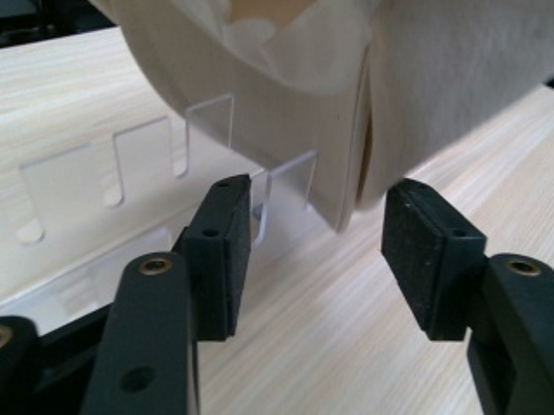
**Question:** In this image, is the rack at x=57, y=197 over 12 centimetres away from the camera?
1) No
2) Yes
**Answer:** 2) Yes

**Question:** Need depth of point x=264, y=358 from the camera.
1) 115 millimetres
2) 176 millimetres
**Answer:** 2) 176 millimetres

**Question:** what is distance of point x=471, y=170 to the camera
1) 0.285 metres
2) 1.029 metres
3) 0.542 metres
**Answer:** 1) 0.285 metres

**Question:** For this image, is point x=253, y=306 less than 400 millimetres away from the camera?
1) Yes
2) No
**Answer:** 1) Yes

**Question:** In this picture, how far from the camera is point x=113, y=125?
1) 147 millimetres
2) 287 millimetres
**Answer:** 2) 287 millimetres

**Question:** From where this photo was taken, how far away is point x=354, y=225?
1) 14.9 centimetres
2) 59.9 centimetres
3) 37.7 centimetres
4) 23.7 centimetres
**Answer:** 4) 23.7 centimetres

